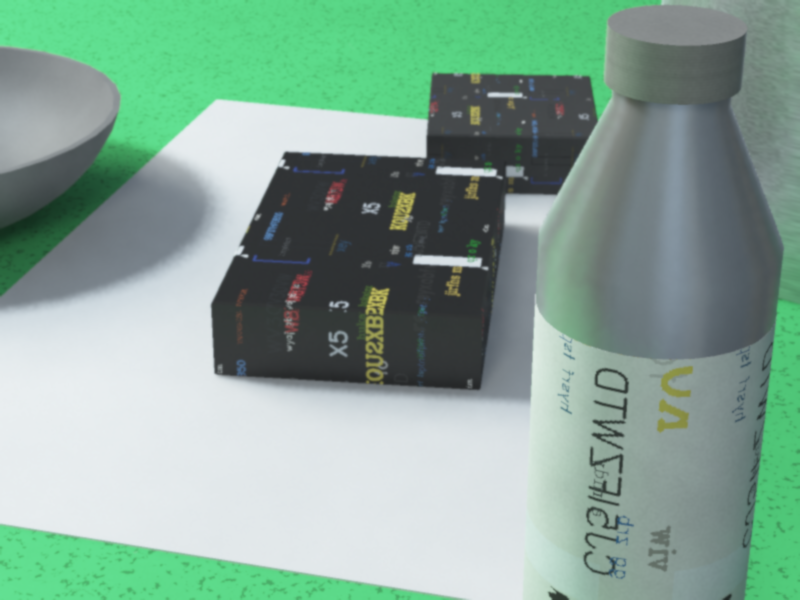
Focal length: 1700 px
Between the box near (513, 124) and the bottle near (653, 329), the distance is 35 centimetres.
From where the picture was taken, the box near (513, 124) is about 71 centimetres away.
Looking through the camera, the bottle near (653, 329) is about 37 centimetres away.
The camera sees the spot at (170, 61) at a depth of 87 centimetres.
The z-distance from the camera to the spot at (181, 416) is 55 centimetres.
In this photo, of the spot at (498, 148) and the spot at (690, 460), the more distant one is the spot at (498, 148).
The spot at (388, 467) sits 52 centimetres from the camera.
